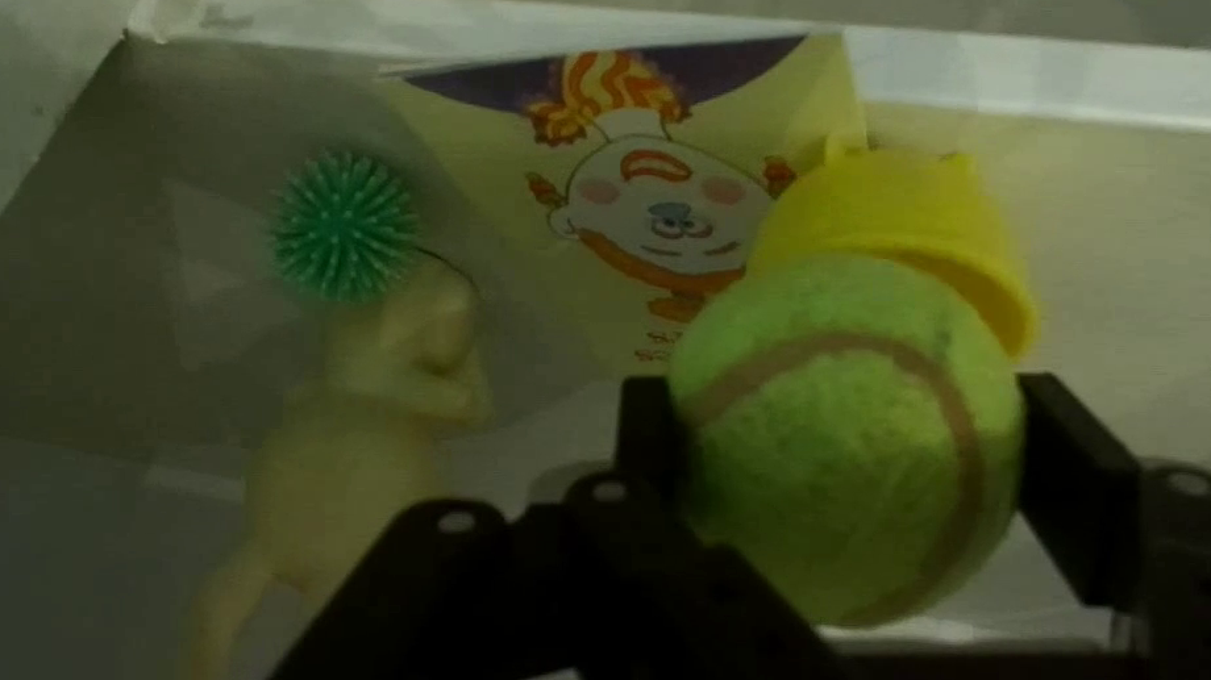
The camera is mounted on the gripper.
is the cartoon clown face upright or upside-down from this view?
upside-down
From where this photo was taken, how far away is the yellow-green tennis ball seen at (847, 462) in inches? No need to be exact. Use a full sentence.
Along the camera's viewing axis, the yellow-green tennis ball seen at (847, 462) is 6 inches out.
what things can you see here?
tennis ball, green spiky ball, yellow plastic cup-like thing, pale animal-like toy, clown card, black gripper
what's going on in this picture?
a black gripper is around a tennis ball over a pale bin holding a few toys and a cartoon card.
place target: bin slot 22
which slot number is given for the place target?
slot 22
